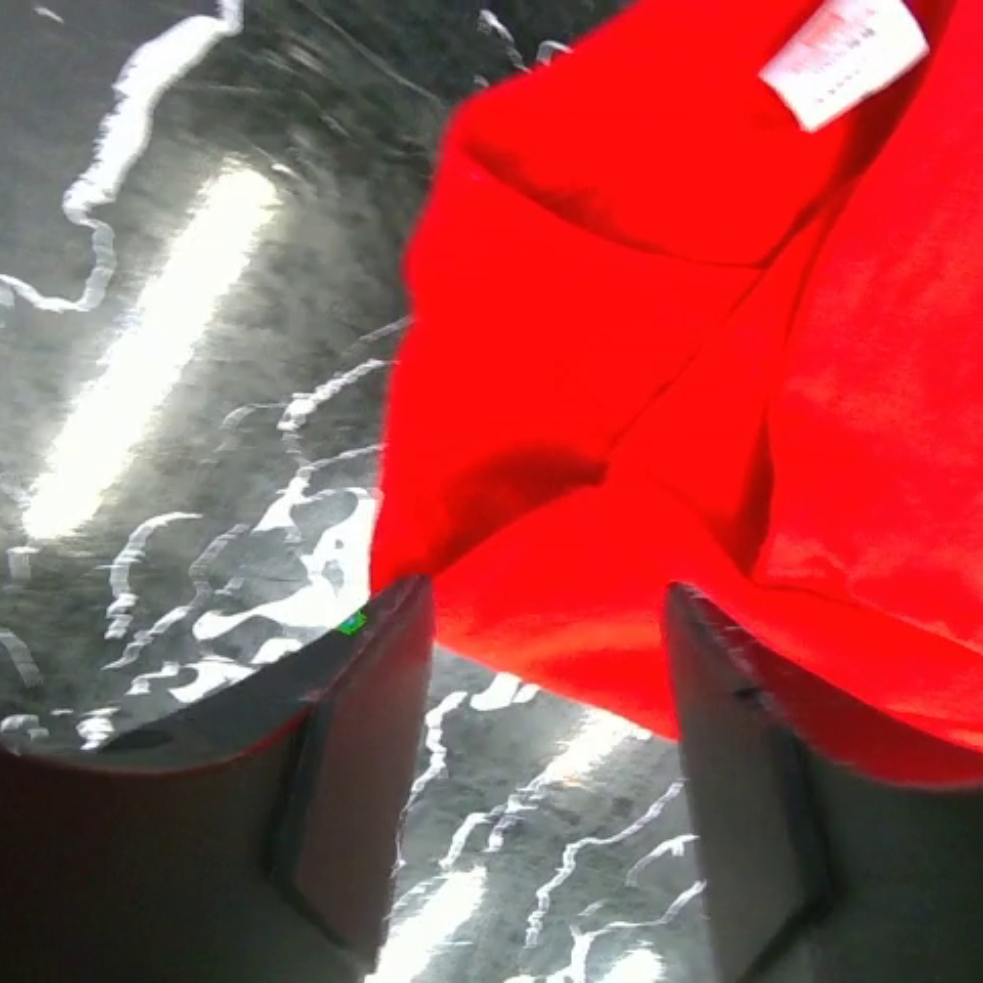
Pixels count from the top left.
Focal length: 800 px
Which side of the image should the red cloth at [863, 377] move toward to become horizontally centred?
left
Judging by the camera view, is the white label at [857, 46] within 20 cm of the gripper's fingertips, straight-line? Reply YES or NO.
YES
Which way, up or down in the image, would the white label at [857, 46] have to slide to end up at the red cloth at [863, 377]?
down
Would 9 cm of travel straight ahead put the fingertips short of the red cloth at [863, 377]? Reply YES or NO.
NO
